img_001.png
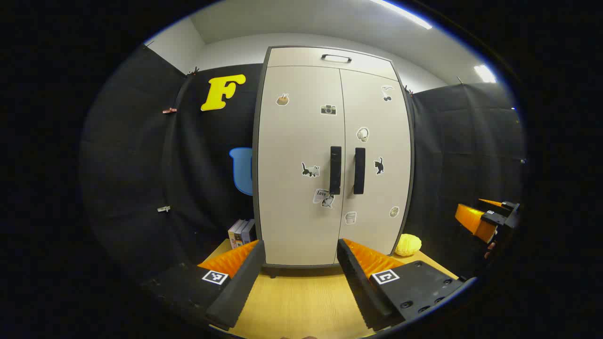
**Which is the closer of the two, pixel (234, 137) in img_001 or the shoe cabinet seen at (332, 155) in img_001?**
the shoe cabinet seen at (332, 155) in img_001

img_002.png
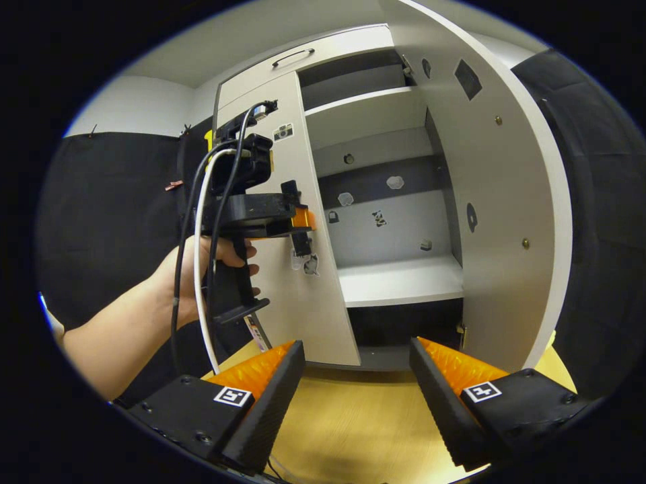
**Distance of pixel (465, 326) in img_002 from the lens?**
around 29.8 cm

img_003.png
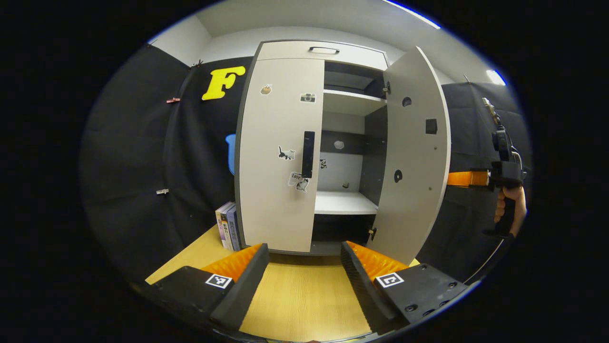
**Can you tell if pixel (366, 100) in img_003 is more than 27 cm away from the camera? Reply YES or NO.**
YES

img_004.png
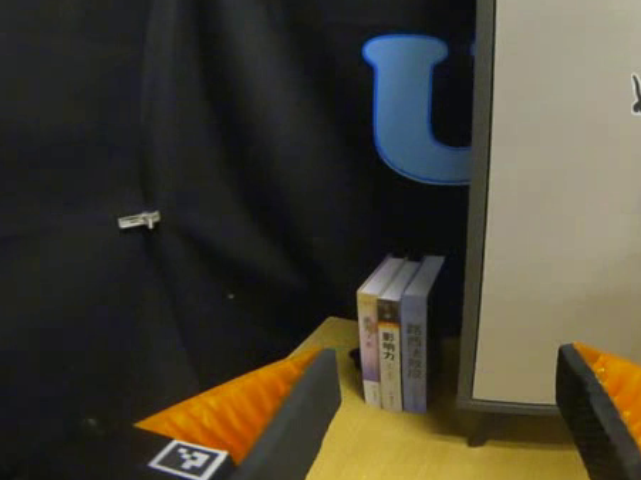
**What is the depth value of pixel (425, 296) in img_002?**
around 34.9 cm

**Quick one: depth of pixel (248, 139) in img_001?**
around 80.7 cm

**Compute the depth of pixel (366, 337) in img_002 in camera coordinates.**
around 55.8 cm

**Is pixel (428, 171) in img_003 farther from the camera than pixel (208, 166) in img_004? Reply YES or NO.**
NO

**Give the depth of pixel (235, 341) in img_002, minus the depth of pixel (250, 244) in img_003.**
48.1 cm

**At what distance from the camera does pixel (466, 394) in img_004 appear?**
around 51.0 cm

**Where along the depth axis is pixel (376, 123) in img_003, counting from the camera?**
around 56.2 cm

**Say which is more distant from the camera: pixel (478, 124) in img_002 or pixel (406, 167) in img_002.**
pixel (406, 167) in img_002

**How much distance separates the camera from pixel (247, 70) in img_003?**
around 75.1 cm

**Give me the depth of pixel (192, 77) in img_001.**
around 67.6 cm

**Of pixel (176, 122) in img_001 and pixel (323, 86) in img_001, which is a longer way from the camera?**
pixel (176, 122) in img_001

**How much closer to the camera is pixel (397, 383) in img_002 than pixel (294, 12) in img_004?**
34.8 cm

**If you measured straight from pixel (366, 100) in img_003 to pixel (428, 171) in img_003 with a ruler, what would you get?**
around 36.7 cm

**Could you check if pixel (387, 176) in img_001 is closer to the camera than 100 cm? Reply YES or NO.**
YES

